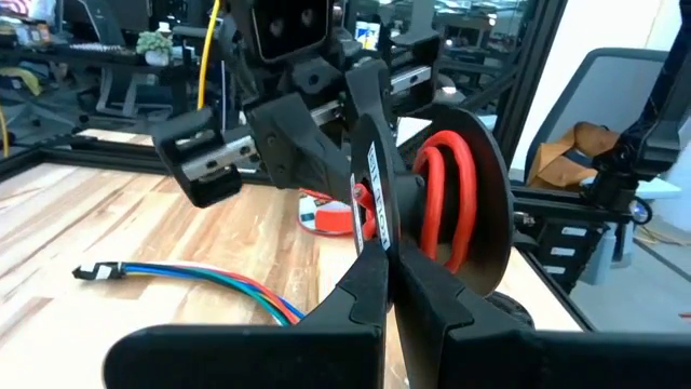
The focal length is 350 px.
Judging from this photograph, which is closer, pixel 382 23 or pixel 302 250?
pixel 302 250

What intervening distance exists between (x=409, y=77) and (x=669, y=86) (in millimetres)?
569

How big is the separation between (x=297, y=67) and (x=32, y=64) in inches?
134.09

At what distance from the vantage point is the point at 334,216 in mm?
444

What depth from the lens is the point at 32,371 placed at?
0.25 meters

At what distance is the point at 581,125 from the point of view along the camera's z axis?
50.35 inches

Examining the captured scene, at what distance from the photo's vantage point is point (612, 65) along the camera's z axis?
1.25 meters

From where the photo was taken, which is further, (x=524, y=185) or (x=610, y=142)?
(x=524, y=185)

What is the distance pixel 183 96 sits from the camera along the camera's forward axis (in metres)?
2.04

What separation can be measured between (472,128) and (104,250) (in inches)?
16.32

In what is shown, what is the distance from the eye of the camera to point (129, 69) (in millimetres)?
1694

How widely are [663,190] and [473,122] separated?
111.8cm

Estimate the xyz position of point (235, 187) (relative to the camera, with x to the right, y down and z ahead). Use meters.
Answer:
(-0.074, -0.007, 0.230)

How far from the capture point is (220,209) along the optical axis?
0.49m

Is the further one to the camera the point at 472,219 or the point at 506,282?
the point at 506,282

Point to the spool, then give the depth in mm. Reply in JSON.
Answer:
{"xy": [459, 220], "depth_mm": 116}

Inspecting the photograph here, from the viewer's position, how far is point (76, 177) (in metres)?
0.52

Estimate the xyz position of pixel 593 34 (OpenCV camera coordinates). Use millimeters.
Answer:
(1368, -917, 1937)
